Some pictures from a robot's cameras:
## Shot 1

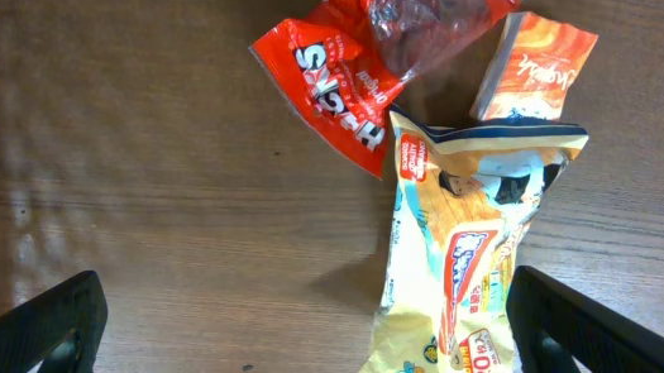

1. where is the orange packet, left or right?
Right.
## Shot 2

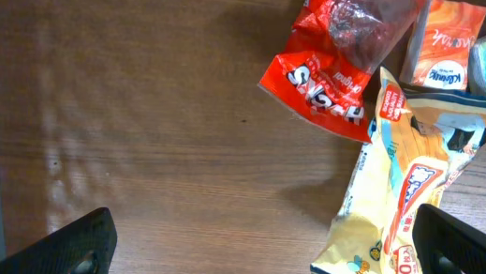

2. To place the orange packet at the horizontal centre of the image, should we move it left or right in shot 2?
Left.
